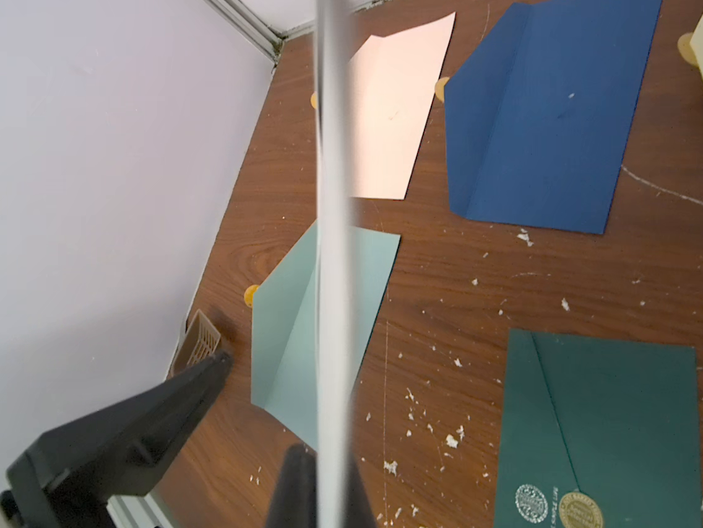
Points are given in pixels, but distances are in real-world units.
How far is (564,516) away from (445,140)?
0.331 metres

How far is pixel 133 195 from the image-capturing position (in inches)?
24.98

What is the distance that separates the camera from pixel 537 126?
409 mm

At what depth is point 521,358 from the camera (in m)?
0.361

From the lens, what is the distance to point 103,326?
623 millimetres

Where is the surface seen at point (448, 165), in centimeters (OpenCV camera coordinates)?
(9.7, -9.4, 42.9)

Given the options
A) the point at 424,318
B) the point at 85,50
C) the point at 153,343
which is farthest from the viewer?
the point at 153,343

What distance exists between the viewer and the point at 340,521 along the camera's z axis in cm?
7.2

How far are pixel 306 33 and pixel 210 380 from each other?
723 millimetres

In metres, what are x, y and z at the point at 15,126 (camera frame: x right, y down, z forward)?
(-0.464, -0.177, 0.508)

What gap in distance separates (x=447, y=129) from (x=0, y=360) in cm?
64.5

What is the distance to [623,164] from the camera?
359mm

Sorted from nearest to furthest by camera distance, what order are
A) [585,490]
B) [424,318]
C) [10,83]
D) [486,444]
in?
[585,490]
[486,444]
[424,318]
[10,83]

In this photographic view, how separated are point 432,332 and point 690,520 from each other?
19.8 centimetres

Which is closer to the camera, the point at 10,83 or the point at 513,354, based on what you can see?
the point at 513,354

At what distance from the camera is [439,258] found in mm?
435

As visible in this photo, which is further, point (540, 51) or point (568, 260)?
point (540, 51)

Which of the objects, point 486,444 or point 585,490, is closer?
point 585,490

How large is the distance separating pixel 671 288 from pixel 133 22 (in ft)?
2.424

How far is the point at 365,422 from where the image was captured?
0.423 metres

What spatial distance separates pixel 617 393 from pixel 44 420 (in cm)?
69.9

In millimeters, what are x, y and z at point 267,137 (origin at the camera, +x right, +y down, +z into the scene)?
(-153, -216, 730)

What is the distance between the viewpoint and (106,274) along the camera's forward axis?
61.7 cm
